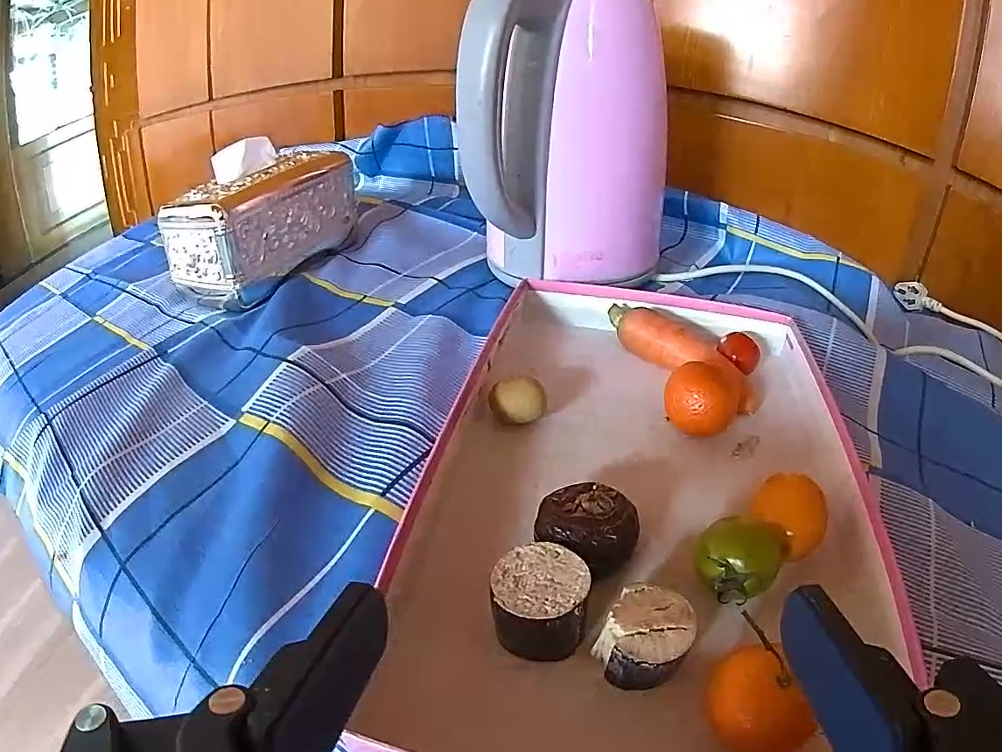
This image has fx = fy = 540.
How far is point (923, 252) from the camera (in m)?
0.457
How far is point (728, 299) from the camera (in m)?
0.398
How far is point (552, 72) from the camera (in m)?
0.289
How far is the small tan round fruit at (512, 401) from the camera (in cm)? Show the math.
Real span ≈ 2.8 cm
Edge pixels: (491, 407), (546, 394)
Span in pixels = √((546 - 491)² + (407 - 394)²) = 57 px
Depth = focal length · real span / span in pixels = 540 · 2.8 / 57 = 26.5 cm
